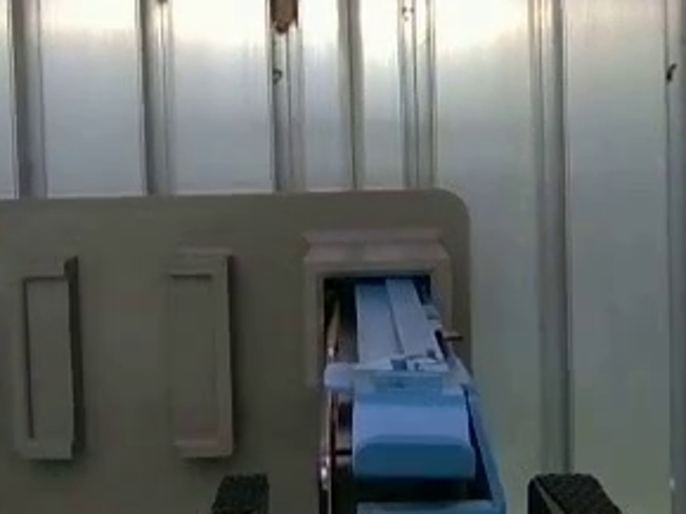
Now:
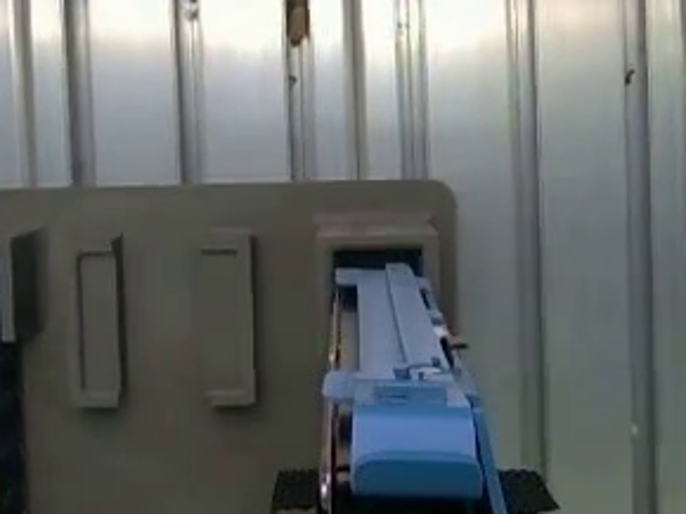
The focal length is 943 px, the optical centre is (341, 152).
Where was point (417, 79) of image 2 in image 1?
[424, 73]
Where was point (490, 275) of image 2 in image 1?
[509, 304]
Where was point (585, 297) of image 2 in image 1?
[619, 329]
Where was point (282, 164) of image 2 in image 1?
[266, 173]
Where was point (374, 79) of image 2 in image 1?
[374, 73]
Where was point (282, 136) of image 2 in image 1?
[266, 139]
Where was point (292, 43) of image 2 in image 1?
[277, 30]
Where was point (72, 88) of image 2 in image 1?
[20, 82]
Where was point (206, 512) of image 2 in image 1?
out of view
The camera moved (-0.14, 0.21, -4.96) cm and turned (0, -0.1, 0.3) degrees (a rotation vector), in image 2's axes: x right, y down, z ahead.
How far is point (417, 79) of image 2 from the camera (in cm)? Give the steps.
Same point in image 1: (424, 73)
Lens distortion: small
Without the rotation = (424, 73) rotated by (0, 0.1, -0.3) degrees = (425, 73)
Shift in x = 425 − 417 = 8 px, too small to triangulate
Depth by eye ≈ 33.9 cm
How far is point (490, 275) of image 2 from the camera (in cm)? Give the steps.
Same point in image 1: (509, 304)
Lens distortion: small
Without the rotation = (509, 304) rotated by (0, 0.1, -0.3) degrees = (511, 303)
Shift in y = 303 − 275 = 28 px
Pixels from centre = 303 − 152 = 151 px
Depth = (focal length × move down − pixels from centre × move ahead) ÷ shift = (943 × 0.21 − 151 × (-4.96)) ÷ 28 = (198.03 − (-748.96)) ÷ 28 = 946.99 ÷ 28 = 33.8 cm
